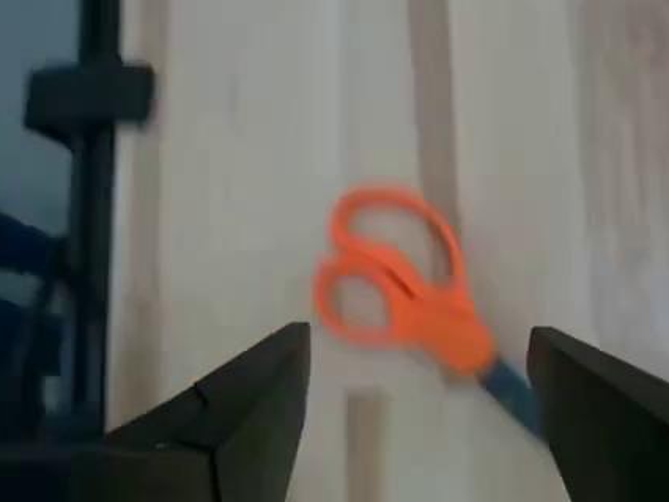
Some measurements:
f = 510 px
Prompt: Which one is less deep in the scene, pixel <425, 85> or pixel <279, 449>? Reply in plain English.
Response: Pixel <279, 449> is closest.

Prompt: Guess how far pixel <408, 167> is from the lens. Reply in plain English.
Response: 7.8 in.

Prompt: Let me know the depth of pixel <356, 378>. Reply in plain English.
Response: It's roughly 7.6 in from the lens.

